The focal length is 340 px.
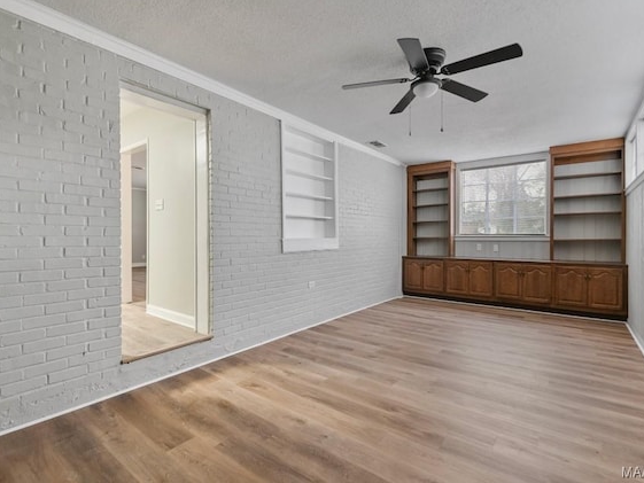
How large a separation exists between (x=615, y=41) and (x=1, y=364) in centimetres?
475

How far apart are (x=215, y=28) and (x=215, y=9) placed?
21 centimetres

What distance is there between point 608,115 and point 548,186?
175cm

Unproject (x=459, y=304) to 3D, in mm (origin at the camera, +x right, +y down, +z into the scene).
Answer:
(2449, 1121, 6009)

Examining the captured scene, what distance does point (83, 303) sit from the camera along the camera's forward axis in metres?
2.48

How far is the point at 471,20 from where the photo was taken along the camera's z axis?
231 cm

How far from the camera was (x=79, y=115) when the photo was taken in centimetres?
248

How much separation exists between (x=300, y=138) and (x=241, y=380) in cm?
315

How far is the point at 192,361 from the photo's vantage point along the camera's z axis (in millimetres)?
3188

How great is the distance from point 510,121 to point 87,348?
4.99 metres

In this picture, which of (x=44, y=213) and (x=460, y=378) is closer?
(x=44, y=213)

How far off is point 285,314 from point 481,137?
3754 mm

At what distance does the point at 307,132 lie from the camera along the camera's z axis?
179 inches

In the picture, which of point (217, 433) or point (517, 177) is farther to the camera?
point (517, 177)

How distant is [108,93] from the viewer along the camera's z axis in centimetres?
263

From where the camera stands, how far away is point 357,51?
272 cm

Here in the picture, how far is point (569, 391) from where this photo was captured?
2608 mm

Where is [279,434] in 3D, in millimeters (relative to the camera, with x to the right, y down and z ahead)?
(-260, 1189, 2109)

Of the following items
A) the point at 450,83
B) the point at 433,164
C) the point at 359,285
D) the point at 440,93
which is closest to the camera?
the point at 450,83

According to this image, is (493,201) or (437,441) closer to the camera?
(437,441)

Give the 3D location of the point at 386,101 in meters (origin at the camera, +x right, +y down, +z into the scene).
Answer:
(0.70, -1.53, 3.71)

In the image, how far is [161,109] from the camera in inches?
126

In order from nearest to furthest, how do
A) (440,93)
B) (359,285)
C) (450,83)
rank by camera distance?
(450,83), (440,93), (359,285)
